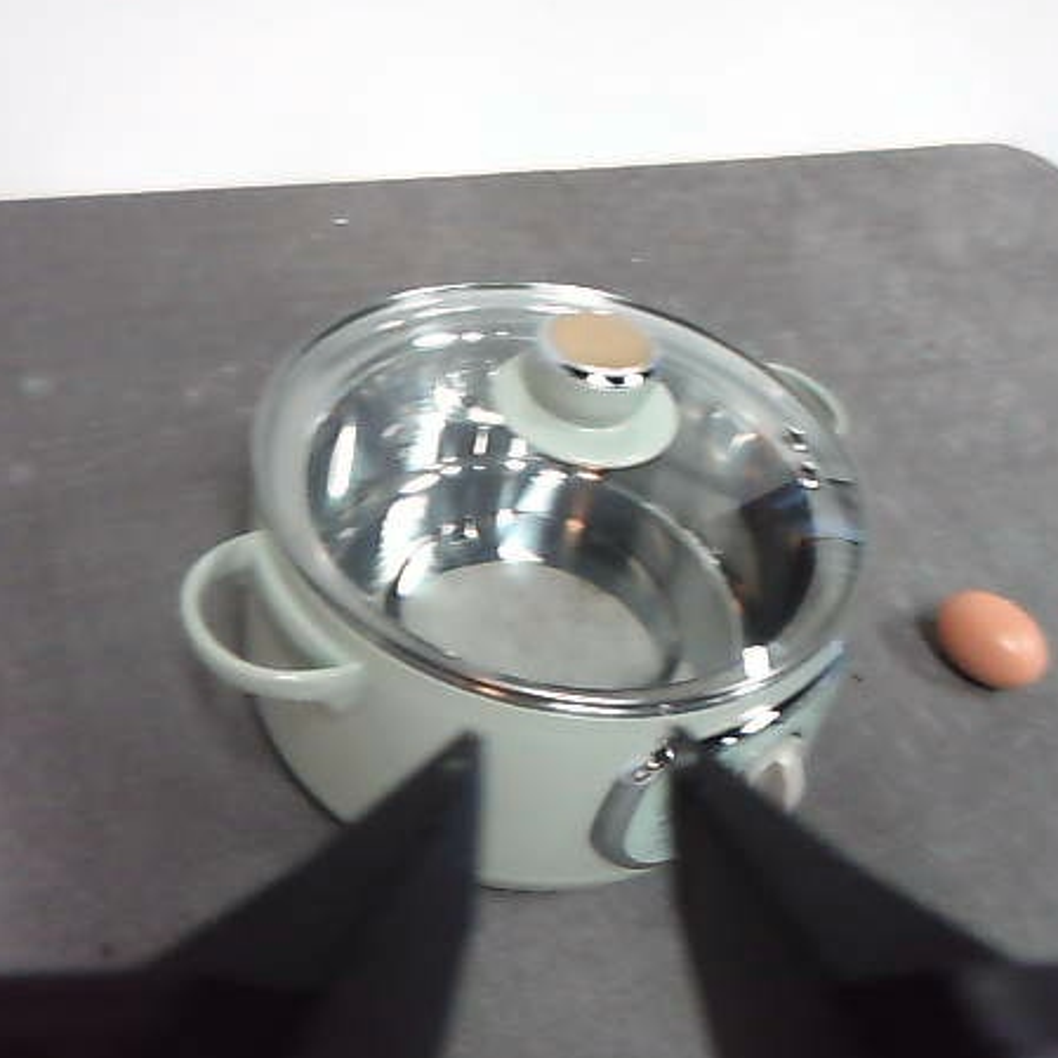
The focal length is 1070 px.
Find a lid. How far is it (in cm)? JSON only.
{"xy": [580, 510], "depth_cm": 52.1}
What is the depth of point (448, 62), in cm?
77.7
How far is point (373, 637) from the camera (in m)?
0.338
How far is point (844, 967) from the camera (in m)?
0.077
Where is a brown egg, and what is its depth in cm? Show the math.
Position in the image: (993, 639)
Opposite edges: (973, 679), (1012, 601)
Span in the image = sqrt((1012 - 973)^2 + (679 - 601)^2) = 87 px
Actual span: about 4.5 cm
Depth = focal length * actual span / span in the image = 1070 * 4.5 / 87 = 55.3 cm
